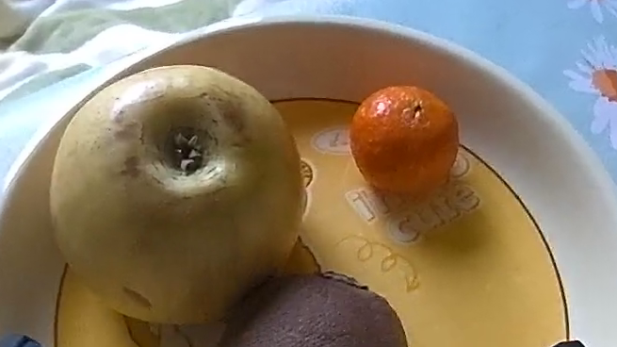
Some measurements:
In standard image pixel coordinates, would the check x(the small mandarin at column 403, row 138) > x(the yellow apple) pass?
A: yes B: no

A

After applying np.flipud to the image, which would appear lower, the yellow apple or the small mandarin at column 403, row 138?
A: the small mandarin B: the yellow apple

A

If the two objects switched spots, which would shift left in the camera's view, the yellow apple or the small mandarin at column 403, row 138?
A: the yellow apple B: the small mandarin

B

